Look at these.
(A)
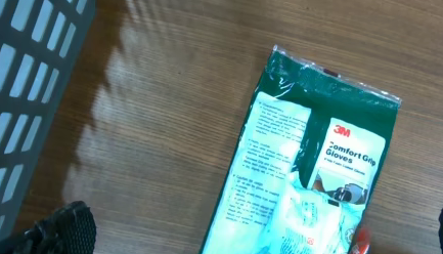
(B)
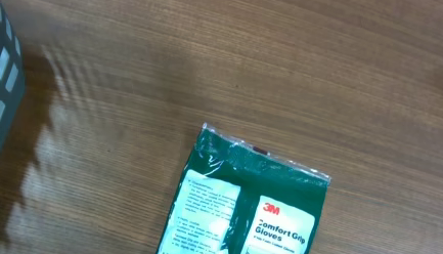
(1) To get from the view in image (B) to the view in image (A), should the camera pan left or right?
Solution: left
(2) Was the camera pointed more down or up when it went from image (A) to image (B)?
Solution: up
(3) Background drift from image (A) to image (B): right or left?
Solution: left
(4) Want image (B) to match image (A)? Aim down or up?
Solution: down
